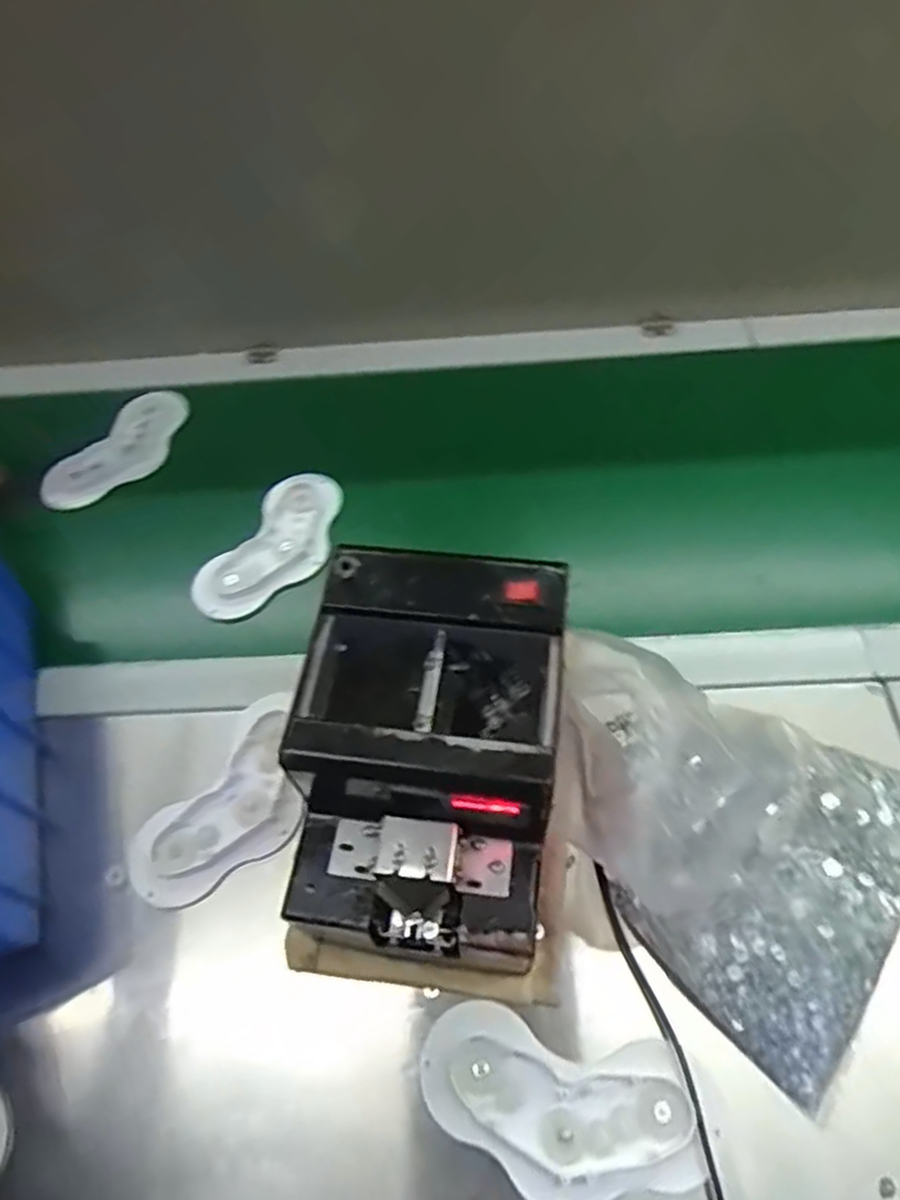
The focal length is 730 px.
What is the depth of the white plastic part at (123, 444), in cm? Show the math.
Opposite edges: (51, 510), (186, 397)
Physical span: about 16.2 cm
Span in pixels = sqrt((186 - 51)^2 + (510 - 397)^2) = 176 px
Distance from the camera = focal length * physical span / span in pixels = 730 * 16.2 / 176 = 67.2 cm
